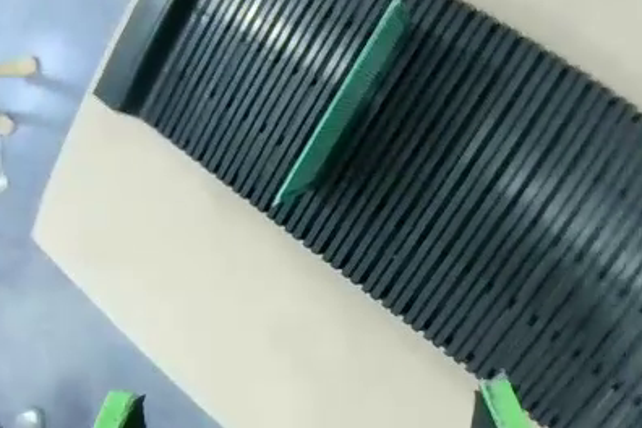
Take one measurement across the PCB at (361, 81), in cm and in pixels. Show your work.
Physical span: about 13.5 cm
Edge pixels: (289, 202), (406, 7)
Apparent span = sqrt((406 - 289)^2 + (202 - 7)^2) = 227 px
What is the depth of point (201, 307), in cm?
42.8
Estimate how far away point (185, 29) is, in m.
0.395
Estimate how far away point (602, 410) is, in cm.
29.9
